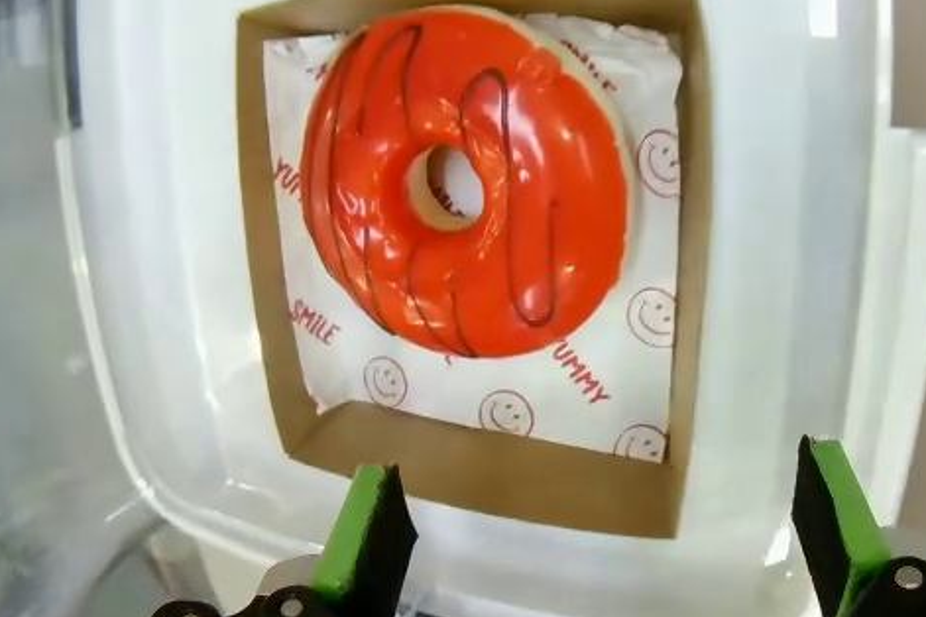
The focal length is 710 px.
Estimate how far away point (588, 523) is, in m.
0.193
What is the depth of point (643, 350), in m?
0.202
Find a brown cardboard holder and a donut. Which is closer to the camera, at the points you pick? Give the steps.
Brown cardboard holder: at (488, 478), depth ≈ 21.1 cm
Donut: at (555, 195), depth ≈ 16.3 cm
Compare the depths: 16.3 < 21.1
Closer: donut
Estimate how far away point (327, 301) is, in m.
0.226
